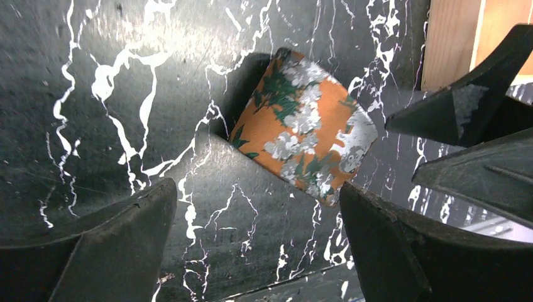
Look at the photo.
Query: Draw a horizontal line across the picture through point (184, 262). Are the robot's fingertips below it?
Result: no
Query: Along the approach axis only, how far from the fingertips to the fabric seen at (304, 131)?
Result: 3.7 centimetres
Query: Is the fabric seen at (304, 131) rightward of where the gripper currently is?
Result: yes
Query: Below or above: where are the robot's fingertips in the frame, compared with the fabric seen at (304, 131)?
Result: below
